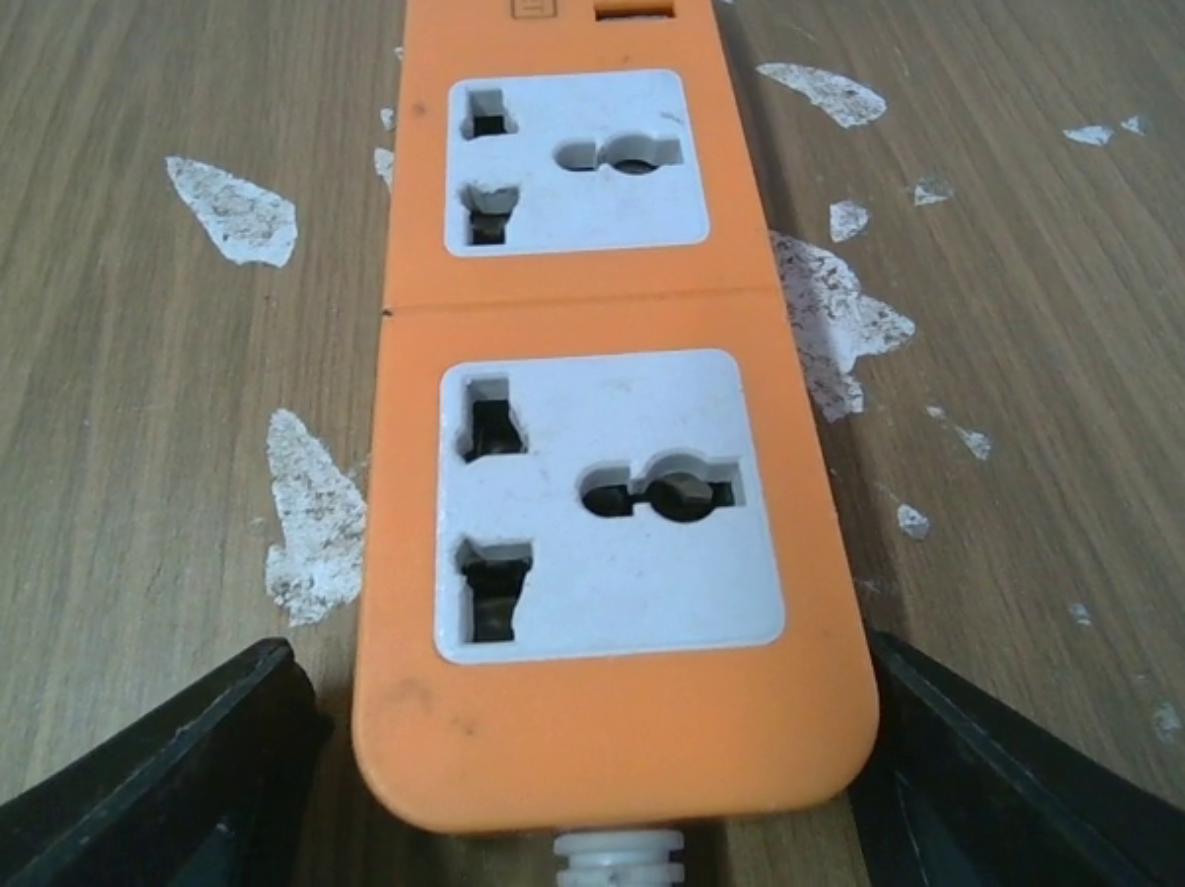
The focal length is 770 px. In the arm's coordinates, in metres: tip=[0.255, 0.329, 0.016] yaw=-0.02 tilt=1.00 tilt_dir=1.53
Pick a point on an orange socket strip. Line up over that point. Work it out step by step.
Orange socket strip: pixel (480, 738)
Going straight down, the gripper lands at: (577, 682)
Offset right in the picture ≈ -0.010 m
Offset up in the picture ≈ -0.010 m
Picture right, in the arm's axes = (cos(yaw), sin(yaw)) = (cos(-0.02), sin(-0.02)) = (1.000, -0.020)
Picture up, in the arm's axes = (-sin(yaw), cos(yaw)) = (0.020, 1.000)
Move = offset right × picture right + offset up × picture up = -0.010 × (1.000, -0.020) + (-0.010) × (0.020, 1.000) = (-0.010, -0.010) m
New position = tip + move = (0.255, 0.329) + (-0.010, -0.010) = (0.245, 0.319) m
Distance to move = √((-0.010)² + (-0.010)²) = 0.014 m
Lined up to begin with (within 0.02 m)? 0.014 < 0.02, so yes
